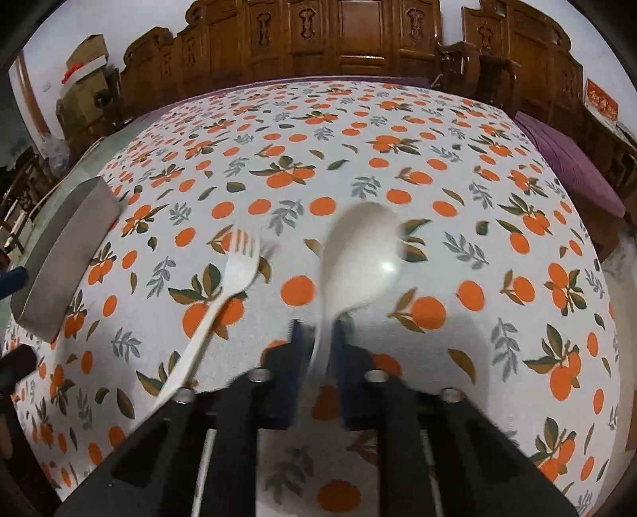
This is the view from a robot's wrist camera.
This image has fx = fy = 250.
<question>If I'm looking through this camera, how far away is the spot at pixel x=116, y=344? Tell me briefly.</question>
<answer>5in or so.</answer>
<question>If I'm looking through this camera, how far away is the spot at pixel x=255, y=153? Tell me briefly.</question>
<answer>10in or so.</answer>
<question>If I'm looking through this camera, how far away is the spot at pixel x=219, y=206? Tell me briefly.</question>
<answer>8in or so.</answer>
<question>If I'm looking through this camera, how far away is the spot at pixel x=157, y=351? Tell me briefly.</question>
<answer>5in or so.</answer>
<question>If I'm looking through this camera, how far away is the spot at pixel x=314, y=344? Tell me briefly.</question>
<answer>5in or so.</answer>
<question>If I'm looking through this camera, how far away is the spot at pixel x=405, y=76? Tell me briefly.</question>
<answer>30in or so.</answer>
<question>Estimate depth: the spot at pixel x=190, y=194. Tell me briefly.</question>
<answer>9in, roughly.</answer>
